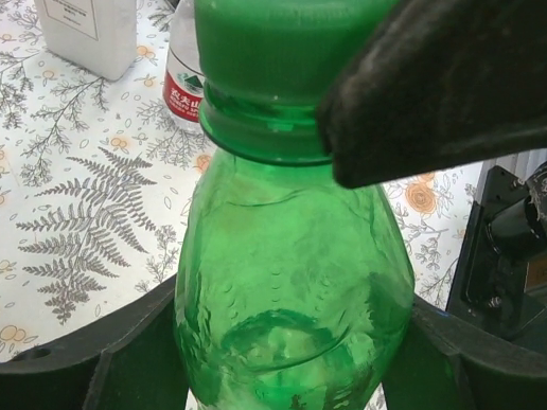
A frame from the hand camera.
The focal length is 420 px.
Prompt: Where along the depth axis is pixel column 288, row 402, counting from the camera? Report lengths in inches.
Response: Pixel column 288, row 402 sits about 3.4 in away.

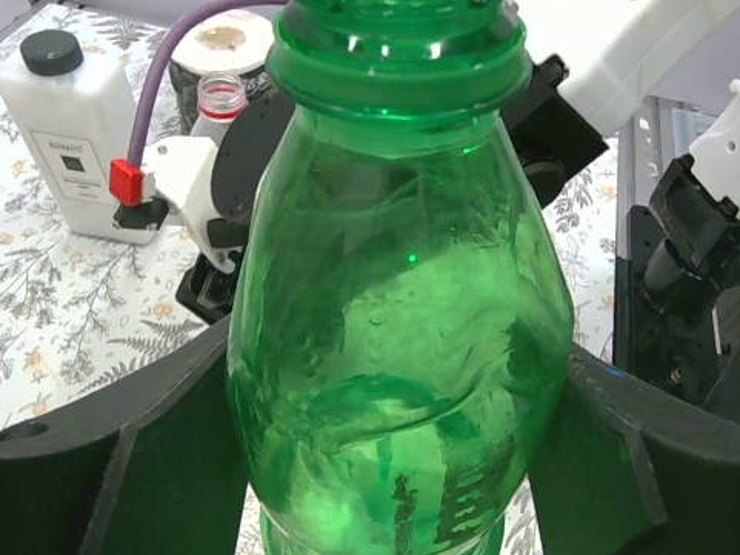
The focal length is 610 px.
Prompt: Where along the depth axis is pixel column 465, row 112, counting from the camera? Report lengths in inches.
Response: Pixel column 465, row 112 sits about 2.6 in away.

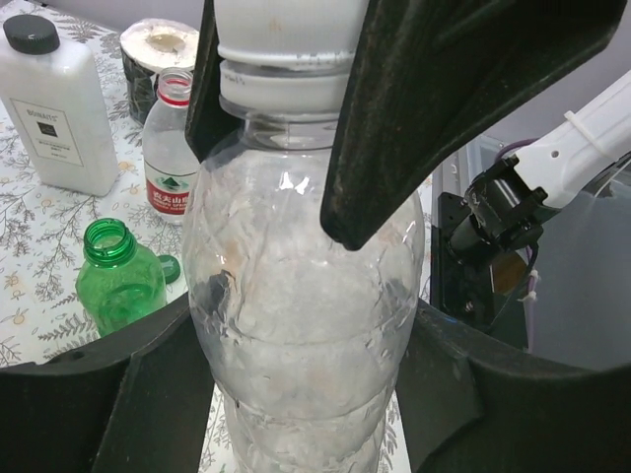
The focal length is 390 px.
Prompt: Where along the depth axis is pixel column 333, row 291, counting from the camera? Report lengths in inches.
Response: Pixel column 333, row 291 sits about 3.0 in away.

